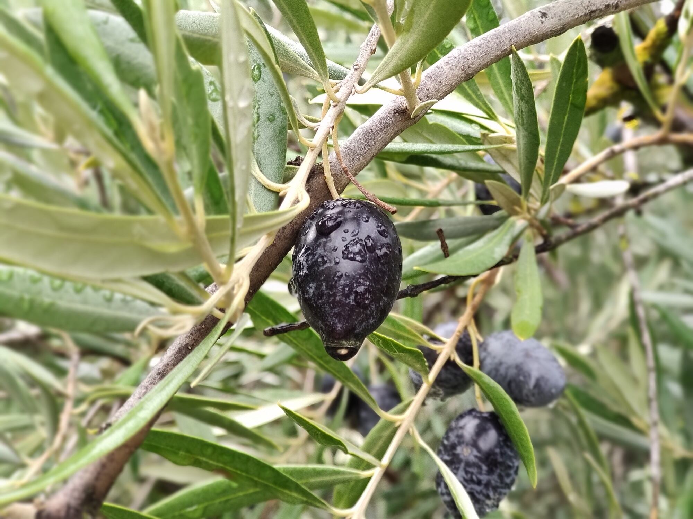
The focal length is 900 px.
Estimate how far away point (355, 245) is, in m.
0.133
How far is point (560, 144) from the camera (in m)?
0.169
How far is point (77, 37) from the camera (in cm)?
10.3
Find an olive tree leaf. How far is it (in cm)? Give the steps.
Pixel: (228, 464)
Edge pixels: (147, 435), (328, 506)
Span in the image = √((328 − 147)² + (506 − 435)²) = 194 px
Real span ≈ 3.4 cm
Depth = focal length × real span ÷ span in the image = 900 × 3.4 ÷ 194 = 15.8 cm
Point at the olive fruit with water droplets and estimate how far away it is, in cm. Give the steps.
Pixel: (345, 272)
Edge pixels: (340, 359), (351, 200)
Span in the image = √((351 − 340)² + (359 − 200)²) = 159 px
Real span ≈ 2.4 cm
Depth = focal length × real span ÷ span in the image = 900 × 2.4 ÷ 159 = 13.6 cm
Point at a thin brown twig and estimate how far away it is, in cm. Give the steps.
Pixel: (355, 181)
Edge pixels: (332, 130), (391, 214)
Span in the image = √((391 − 332)² + (214 − 130)²) = 103 px
Real span ≈ 1.6 cm
Depth = focal length × real span ÷ span in the image = 900 × 1.6 ÷ 103 = 14.0 cm
